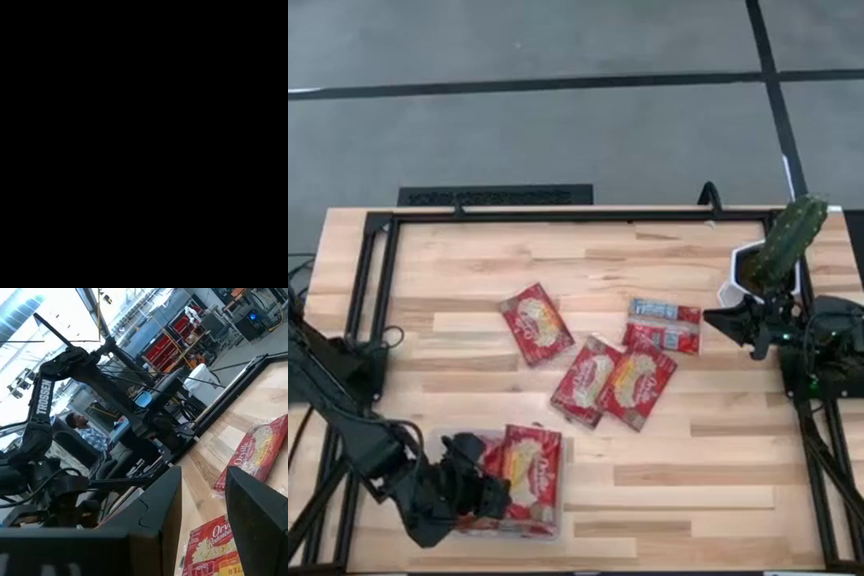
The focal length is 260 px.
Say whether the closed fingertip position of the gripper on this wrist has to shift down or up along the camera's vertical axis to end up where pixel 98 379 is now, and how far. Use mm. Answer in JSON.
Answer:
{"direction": "up", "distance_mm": 159}

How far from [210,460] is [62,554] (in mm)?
640

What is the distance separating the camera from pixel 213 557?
0.33 meters

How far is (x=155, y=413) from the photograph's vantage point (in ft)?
2.57

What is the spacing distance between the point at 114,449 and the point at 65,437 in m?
1.08

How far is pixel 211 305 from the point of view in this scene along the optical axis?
4.63 m

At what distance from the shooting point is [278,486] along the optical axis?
36.5cm

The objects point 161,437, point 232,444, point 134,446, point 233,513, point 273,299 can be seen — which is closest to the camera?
point 233,513

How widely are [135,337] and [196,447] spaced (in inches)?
169.98

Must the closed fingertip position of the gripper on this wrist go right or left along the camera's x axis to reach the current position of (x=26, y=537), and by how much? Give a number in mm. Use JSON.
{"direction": "left", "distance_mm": 41}

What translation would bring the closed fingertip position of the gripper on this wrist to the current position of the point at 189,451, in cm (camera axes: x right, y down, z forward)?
(12.5, 4.6, 73.0)

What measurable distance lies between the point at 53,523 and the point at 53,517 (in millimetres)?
10

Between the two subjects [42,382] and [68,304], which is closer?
[42,382]

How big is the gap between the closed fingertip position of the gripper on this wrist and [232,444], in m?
0.55

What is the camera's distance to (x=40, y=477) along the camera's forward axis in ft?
1.78

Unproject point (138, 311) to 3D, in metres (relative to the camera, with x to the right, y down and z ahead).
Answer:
(-0.093, -2.161, 4.666)

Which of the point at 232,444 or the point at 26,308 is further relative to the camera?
the point at 26,308

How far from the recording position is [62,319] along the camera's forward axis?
4.43 meters

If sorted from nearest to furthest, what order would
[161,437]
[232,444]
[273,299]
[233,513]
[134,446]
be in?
[233,513] → [232,444] → [161,437] → [134,446] → [273,299]

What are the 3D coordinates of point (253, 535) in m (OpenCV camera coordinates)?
(0.031, 0.029, 0.069)

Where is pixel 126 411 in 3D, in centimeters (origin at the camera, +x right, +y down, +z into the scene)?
(-4.8, -5.8, 74.3)

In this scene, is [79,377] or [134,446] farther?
[134,446]

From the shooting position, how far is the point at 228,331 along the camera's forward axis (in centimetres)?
470.5

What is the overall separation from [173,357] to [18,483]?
15.047 ft

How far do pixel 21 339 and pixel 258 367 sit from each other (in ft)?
14.08

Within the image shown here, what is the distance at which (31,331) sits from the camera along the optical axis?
4.28 metres

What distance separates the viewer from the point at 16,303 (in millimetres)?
4049
